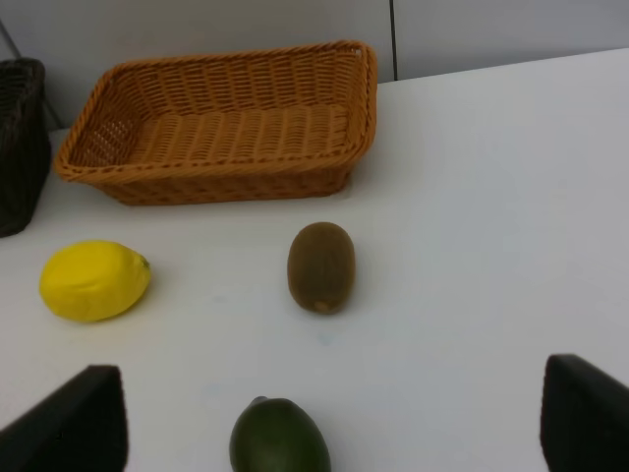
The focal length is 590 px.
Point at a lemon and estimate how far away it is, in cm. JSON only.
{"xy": [93, 281], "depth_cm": 45.0}
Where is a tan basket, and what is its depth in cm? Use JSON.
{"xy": [226, 123], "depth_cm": 65.9}
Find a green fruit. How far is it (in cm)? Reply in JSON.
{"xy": [280, 437], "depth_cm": 34.4}
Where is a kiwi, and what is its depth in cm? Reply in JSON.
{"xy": [320, 266], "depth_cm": 44.4}
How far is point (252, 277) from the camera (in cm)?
49.9
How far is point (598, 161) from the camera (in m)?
0.526
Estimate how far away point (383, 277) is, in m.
0.477
